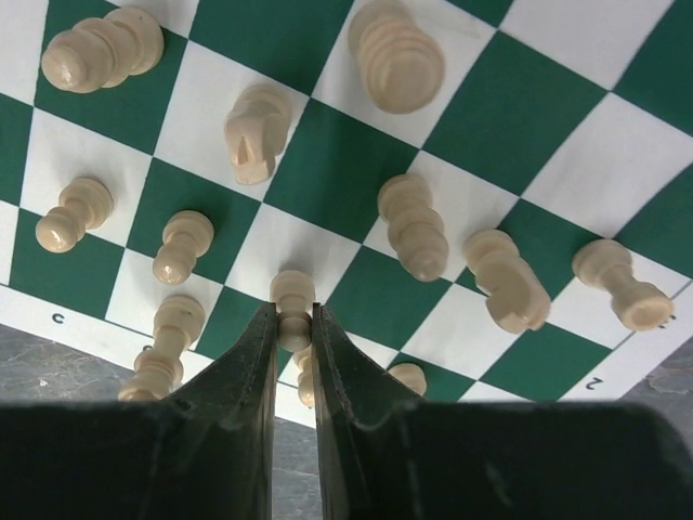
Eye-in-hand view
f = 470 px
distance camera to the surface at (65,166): 140 millimeters
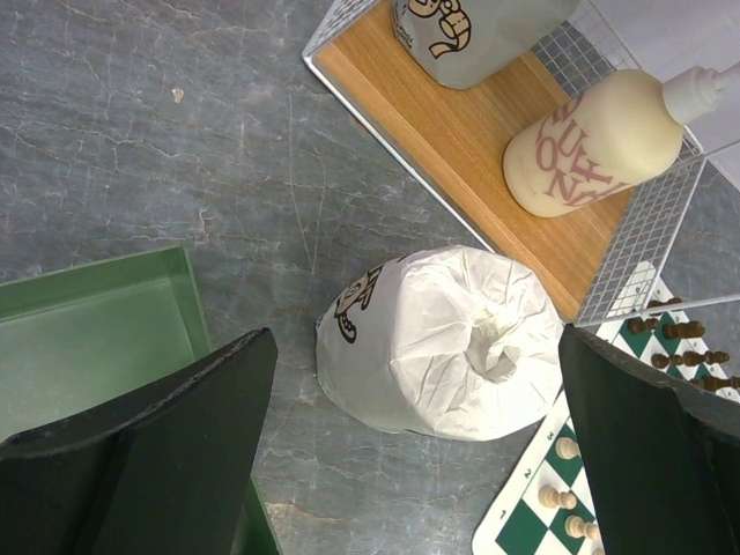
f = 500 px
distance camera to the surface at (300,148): 346 millimeters
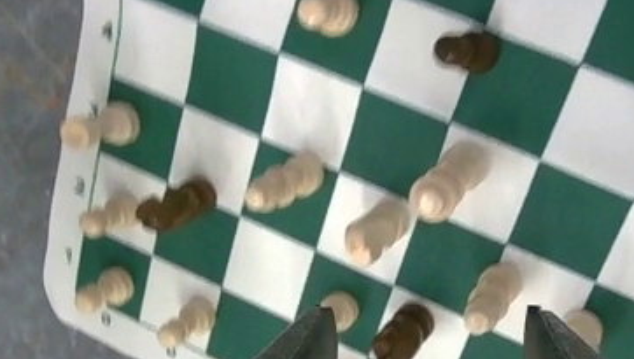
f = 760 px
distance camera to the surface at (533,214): 278 millimeters
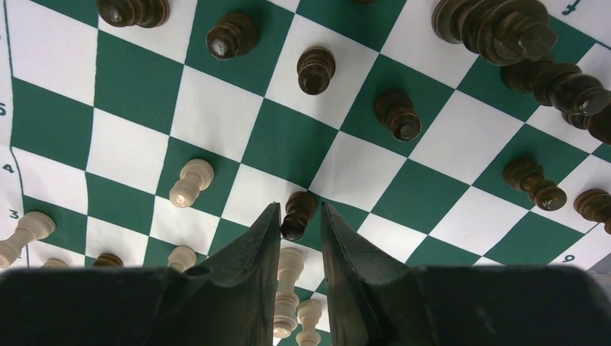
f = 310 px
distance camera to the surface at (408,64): 128 millimeters
